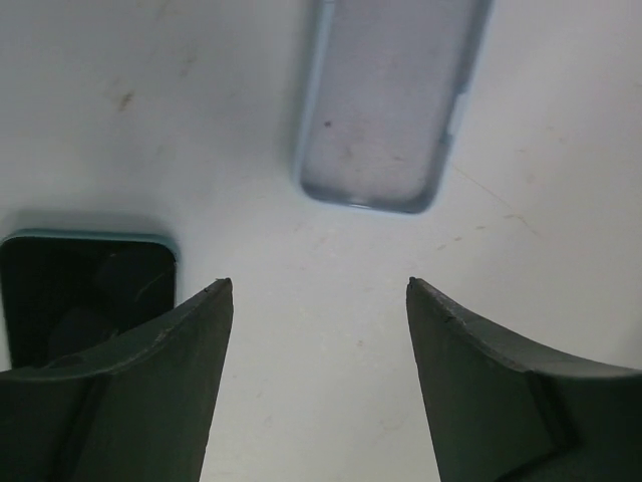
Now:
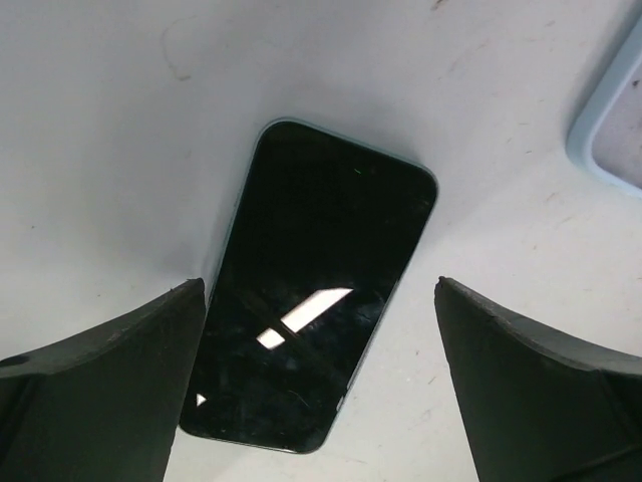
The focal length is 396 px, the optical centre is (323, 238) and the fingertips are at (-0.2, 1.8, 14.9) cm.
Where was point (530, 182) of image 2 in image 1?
[273, 220]
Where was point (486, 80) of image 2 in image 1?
[195, 153]
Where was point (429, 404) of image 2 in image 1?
[267, 412]
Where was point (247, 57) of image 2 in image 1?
out of view
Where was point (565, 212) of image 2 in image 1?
[316, 234]
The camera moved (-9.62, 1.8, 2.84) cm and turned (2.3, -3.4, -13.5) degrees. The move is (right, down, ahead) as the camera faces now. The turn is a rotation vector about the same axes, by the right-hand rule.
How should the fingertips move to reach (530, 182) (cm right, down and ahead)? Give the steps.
Match in image 1: (273, 220)
Lens distortion: small
Without the rotation = (273, 220) rotated by (-2.3, 3.4, 13.5) degrees = (300, 227)
Disparity in x = 300 - 530 = -230 px
Pixels from centre = 300 - 323 = -23 px
Depth = (focal length × move right - pixels from centre × move ahead) / disparity = (396 × (-9.62) - (-23) × 2.84) / (-230) = (-3809.52 - (-65.32)) / (-230) = -3744.2 / (-230) = 16.3 cm
Right of the camera = (x - centre x) × depth / focal length = (530 - 323) × 16.3 / 396 = 8.5 cm
Down from the camera = (y - centre y) × depth / focal length = (182 - 238) × 16.3 / 396 = -2.3 cm
From the fingertips = (right, down, depth) - fingertips = (8.5, -2.3, 16.3) - (-0.2, 1.8, 14.9) = (8.7, -4.1, 1.4) cm
Is that point where the fingertips would close? no
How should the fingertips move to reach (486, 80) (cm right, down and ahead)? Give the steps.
Match in image 1: (195, 153)
Lens distortion: small
Without the rotation = (195, 153) rotated by (-2.3, 3.4, 13.5) degrees = (242, 146)
Disparity in x = 242 - 486 = -244 px
Pixels from centre = 242 - 323 = -81 px
Depth = (focal length × move right - pixels from centre × move ahead) / disparity = (396 × (-9.62) - (-81) × 2.84) / (-244) = (-3809.52 - (-230.04)) / (-244) = -3579.48 / (-244) = 14.7 cm
Right of the camera = (x - centre x) × depth / focal length = (486 - 323) × 14.7 / 396 = 6.1 cm
Down from the camera = (y - centre y) × depth / focal length = (80 - 238) × 14.7 / 396 = -5.9 cm
From the fingertips = (right, down, depth) - fingertips = (6.1, -5.9, 14.7) - (-0.2, 1.8, 14.9) = (6.3, -7.7, -0.2) cm
Is that point where the fingertips would close? no
